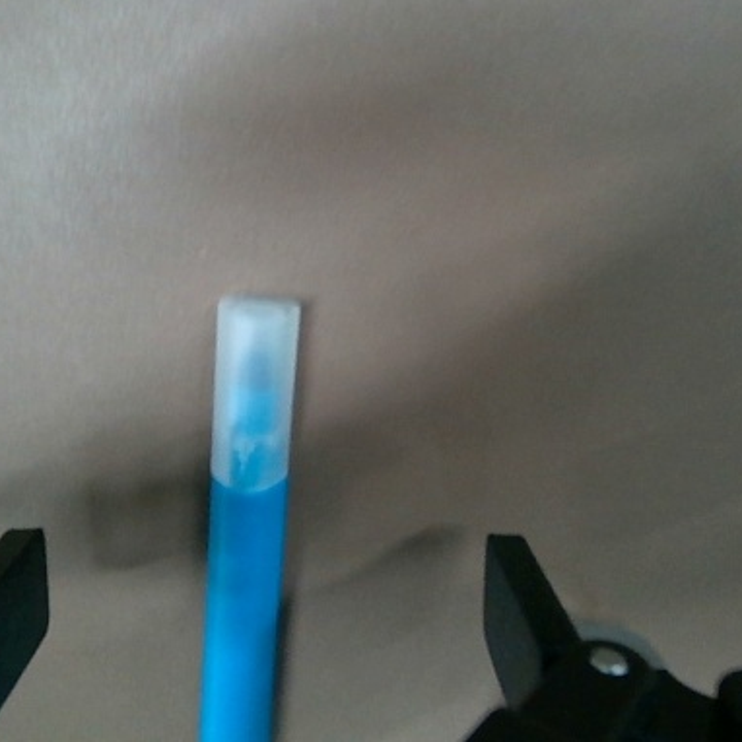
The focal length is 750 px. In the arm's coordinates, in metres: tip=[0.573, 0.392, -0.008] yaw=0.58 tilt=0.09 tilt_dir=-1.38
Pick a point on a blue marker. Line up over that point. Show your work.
Blue marker: pixel (251, 531)
Going straight down, the gripper lands at: (273, 552)
Offset right in the image ≈ -0.003 m
Offset up in the image ≈ 0.012 m
Image right, in the arm's axes = (cos(yaw), sin(yaw)) = (cos(0.58), sin(0.58)) = (0.836, 0.548)
Image up, in the arm's axes = (-sin(yaw), cos(yaw)) = (-0.548, 0.836)
Move = offset right · image right + offset up · image up = -0.003 · (0.836, 0.548) + 0.012 · (-0.548, 0.836) = (-0.009, 0.008) m
Target = tip + move = (0.573, 0.392) + (-0.009, 0.008) = (0.564, 0.400) m
Distance to move = √((-0.009)² + 0.008²) = 0.012 m
Lined up before moving (within 0.02 m)? 0.012 < 0.02, so yes
